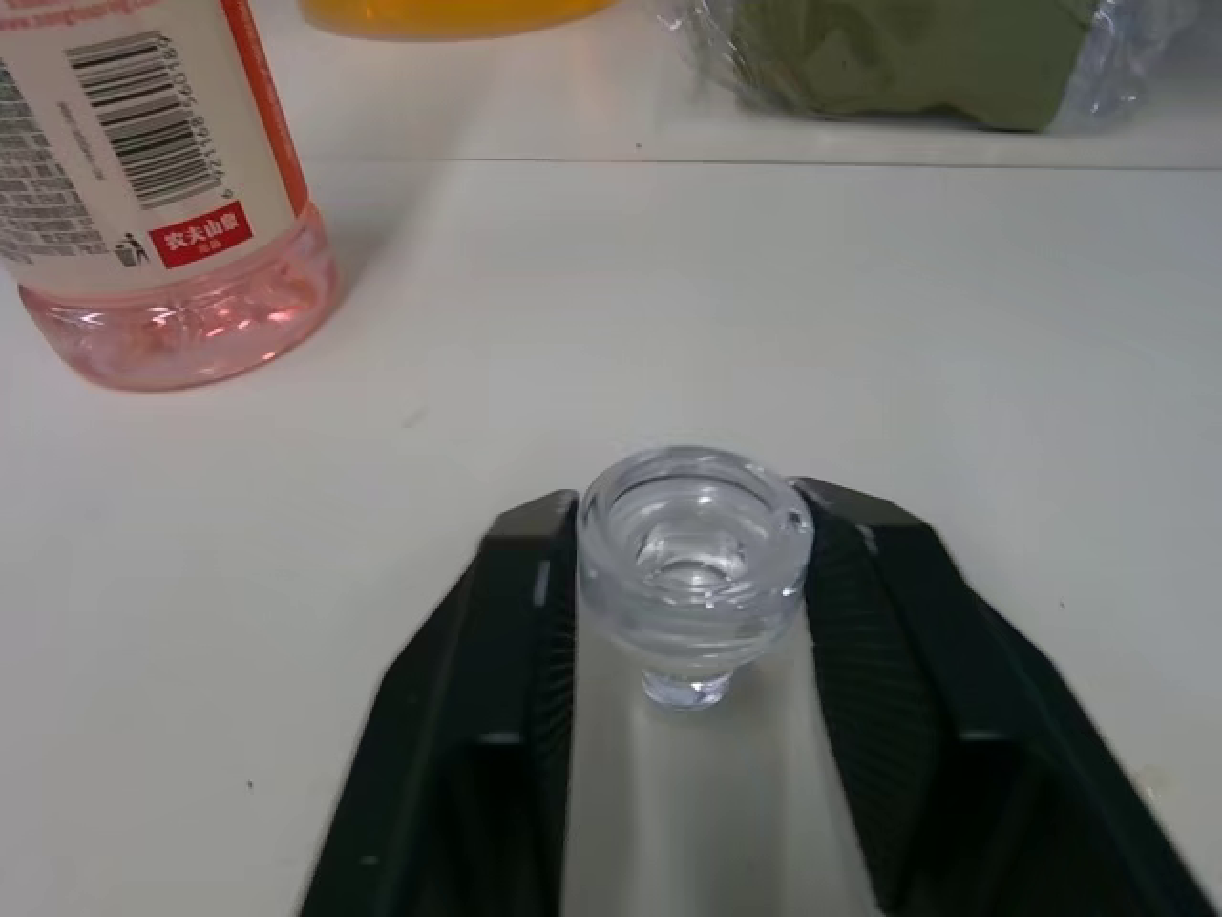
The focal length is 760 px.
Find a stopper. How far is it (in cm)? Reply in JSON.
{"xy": [692, 547], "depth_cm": 9.9}
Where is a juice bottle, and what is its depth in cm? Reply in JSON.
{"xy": [163, 182], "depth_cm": 13.6}
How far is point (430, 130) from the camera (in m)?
0.245
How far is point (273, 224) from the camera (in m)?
0.157
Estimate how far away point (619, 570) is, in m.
0.092
